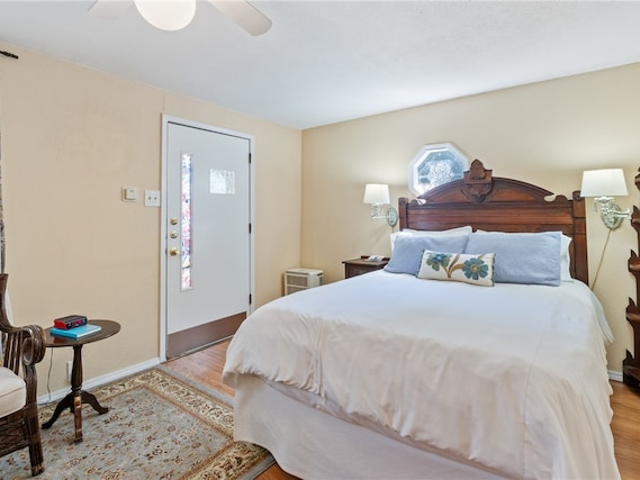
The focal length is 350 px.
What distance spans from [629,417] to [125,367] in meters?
3.58

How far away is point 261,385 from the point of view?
5.99 ft

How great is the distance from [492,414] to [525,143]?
8.49 ft

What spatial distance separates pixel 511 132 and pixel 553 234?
3.35 feet

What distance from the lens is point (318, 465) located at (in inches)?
62.7

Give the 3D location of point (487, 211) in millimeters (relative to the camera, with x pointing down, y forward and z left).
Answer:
(-251, 3046, -1497)

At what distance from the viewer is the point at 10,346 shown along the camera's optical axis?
6.00 ft

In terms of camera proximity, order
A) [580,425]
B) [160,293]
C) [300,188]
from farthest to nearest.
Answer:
[300,188]
[160,293]
[580,425]

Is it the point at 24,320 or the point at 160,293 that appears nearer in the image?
the point at 24,320

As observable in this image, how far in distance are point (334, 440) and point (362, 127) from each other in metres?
3.25

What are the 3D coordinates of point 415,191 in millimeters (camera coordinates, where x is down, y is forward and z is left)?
(-501, 3567, -994)

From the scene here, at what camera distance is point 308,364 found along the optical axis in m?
1.60

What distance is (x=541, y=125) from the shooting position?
2852 mm

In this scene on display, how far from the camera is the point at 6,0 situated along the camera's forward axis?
1884 millimetres

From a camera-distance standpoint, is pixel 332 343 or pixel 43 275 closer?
pixel 332 343

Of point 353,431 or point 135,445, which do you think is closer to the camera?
point 353,431

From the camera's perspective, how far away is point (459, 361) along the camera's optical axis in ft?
4.06

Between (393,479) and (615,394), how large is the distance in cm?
206

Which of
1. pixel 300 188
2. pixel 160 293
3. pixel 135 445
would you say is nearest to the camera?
pixel 135 445

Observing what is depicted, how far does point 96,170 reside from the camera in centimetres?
271

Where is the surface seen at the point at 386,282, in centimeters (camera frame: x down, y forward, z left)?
(30, 245, -47)

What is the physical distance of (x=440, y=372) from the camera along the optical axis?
4.13ft

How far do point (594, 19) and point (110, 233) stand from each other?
3558 millimetres
